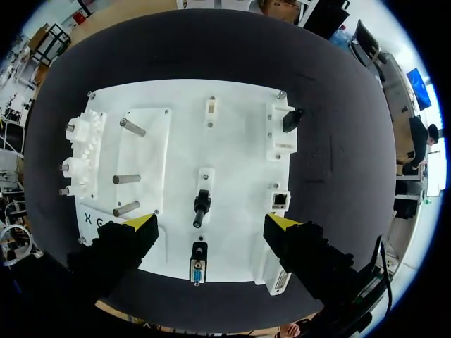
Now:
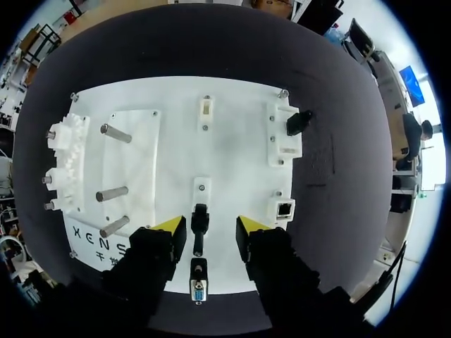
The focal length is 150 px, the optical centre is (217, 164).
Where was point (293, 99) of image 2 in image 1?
[292, 100]
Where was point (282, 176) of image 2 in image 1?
[279, 169]
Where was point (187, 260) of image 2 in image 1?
[189, 244]
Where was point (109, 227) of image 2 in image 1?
[122, 208]
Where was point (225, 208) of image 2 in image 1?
[227, 196]
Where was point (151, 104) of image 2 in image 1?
[163, 103]
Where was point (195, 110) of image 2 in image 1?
[201, 109]
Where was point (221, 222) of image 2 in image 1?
[222, 209]
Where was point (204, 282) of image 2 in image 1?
[202, 262]
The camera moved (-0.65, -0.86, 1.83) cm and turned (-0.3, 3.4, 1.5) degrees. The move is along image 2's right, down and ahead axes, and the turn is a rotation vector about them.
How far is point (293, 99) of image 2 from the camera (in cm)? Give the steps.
Same point in image 1: (292, 100)
Lens distortion: too large to triangulate
Estimated depth ~ 15.8 cm
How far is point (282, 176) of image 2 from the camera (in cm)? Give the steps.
Same point in image 1: (279, 169)
Lens distortion: too large to triangulate
Estimated depth ~ 14.3 cm
